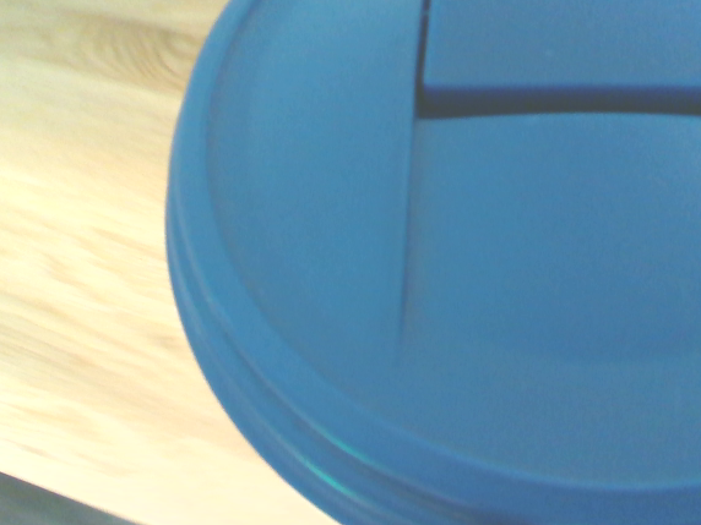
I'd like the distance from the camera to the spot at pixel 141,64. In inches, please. 20.0 inches
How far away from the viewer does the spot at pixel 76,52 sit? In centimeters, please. 51.3 centimeters
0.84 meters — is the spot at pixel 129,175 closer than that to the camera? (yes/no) yes
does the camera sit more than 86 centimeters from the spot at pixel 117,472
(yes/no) no
